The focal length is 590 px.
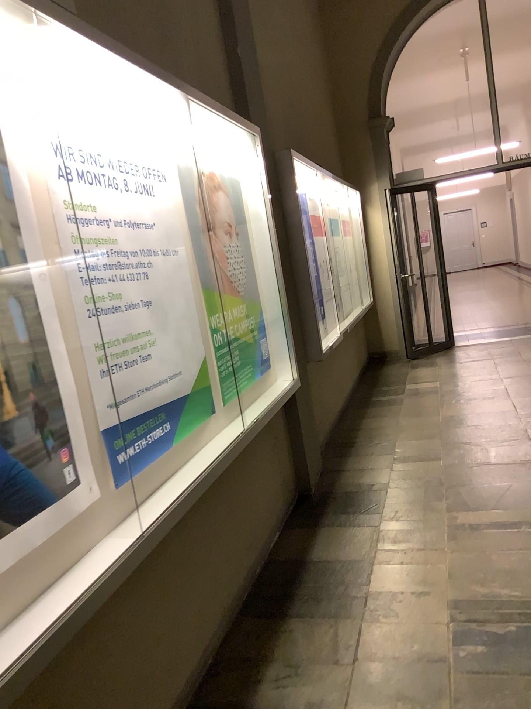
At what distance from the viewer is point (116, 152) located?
1.97 metres

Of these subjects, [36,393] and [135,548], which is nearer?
[36,393]

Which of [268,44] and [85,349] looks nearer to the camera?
[85,349]

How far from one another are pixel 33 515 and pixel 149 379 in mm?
729

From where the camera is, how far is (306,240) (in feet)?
13.8

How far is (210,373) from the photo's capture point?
2512mm

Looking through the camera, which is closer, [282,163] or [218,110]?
[218,110]

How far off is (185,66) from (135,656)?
8.08 feet

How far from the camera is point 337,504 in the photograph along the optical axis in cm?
350

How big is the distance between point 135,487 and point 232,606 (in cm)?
98

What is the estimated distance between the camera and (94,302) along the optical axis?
1.75 metres

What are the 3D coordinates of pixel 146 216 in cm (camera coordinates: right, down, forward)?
(-43, -47, 213)

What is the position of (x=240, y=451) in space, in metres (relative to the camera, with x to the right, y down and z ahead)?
(-0.12, 0.51, 2.86)

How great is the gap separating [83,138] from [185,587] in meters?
1.58

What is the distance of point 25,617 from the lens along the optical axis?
50.6 inches

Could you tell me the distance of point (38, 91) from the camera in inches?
61.1

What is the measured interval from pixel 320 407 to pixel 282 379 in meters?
0.93

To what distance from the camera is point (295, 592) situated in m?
2.61

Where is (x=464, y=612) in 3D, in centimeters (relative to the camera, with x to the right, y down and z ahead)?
(78, 103, 229)

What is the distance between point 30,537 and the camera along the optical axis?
1.34 metres

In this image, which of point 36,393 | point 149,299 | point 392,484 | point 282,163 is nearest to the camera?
point 36,393

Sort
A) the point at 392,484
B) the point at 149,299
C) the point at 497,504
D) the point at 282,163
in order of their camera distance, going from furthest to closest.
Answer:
the point at 282,163 → the point at 392,484 → the point at 497,504 → the point at 149,299

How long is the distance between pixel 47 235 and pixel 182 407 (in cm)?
89
